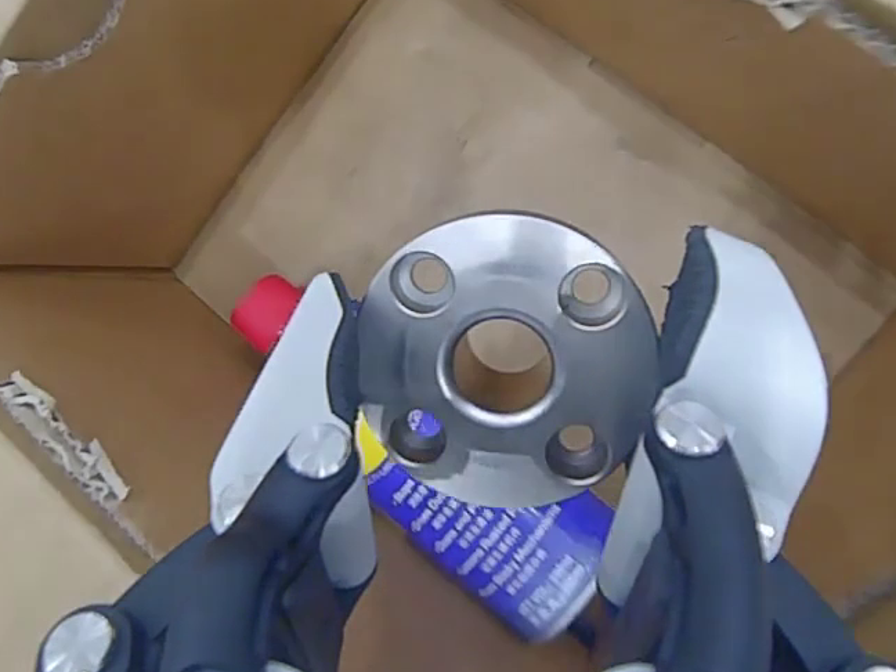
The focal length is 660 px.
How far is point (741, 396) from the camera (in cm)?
8.4
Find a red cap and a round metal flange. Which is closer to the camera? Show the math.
Red cap: pixel (263, 310), depth ≈ 29.9 cm
Round metal flange: pixel (521, 270), depth ≈ 10.7 cm
Compare the depths: 10.7 < 29.9
Closer to the camera: round metal flange
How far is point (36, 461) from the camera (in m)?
0.198
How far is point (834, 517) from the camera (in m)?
0.210
